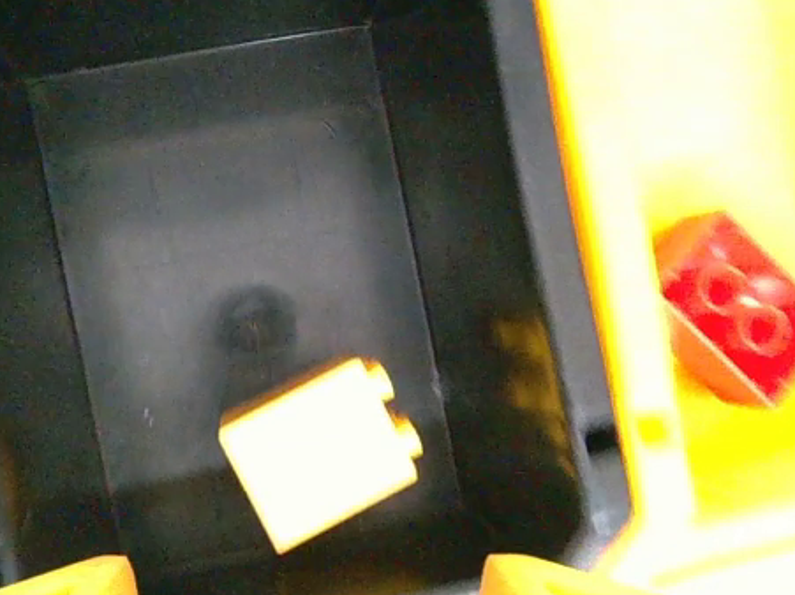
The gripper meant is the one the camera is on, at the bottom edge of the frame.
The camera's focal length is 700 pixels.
<question>What's the horizontal offset of the black plastic bin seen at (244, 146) from the tool tip in this view?</question>
<answer>Left by 0.018 m</answer>
<question>Tell me the along-axis distance from the gripper's tips to the black plastic bin.</question>
<answer>0.131 m</answer>
<question>I need to center on the small red cube. Shift left or right?</question>
<answer>Right</answer>
